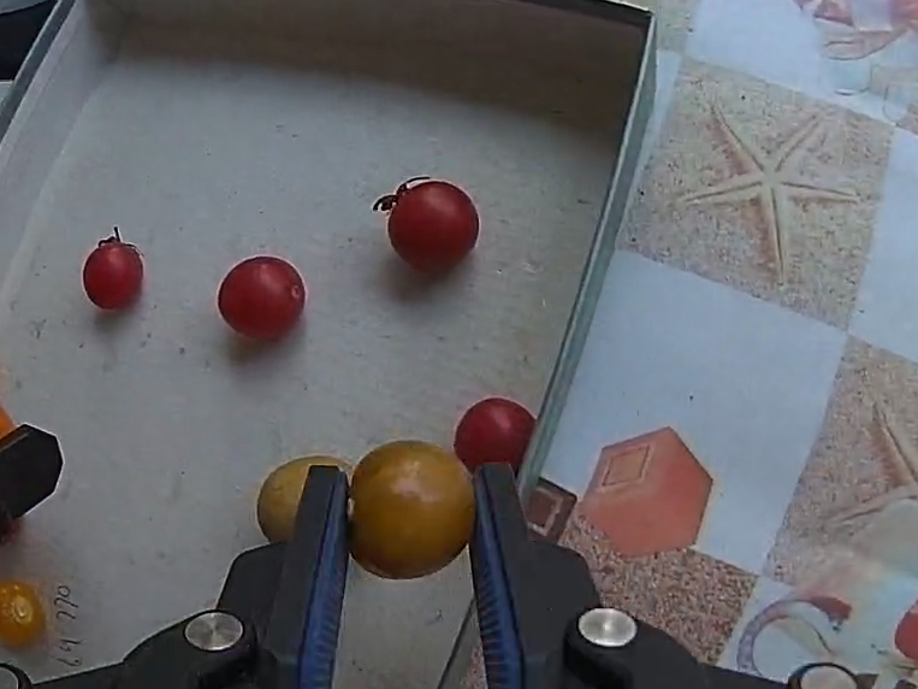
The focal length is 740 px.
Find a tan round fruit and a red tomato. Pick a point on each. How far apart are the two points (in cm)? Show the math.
Tan round fruit: pixel (412, 500), depth: about 10.4 cm
Red tomato: pixel (258, 299), depth: about 18.9 cm
Gap across the image: about 4.9 cm
Depth gap = 18.9 - 10.4 = 8.5 cm
Distance = sqrt(gap across the image^2 + depth gap^2) = sqrt(4.9^2 + 8.5^2) = 9.8 cm
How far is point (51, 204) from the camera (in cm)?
25.2
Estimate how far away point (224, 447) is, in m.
0.200
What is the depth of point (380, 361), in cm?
19.4
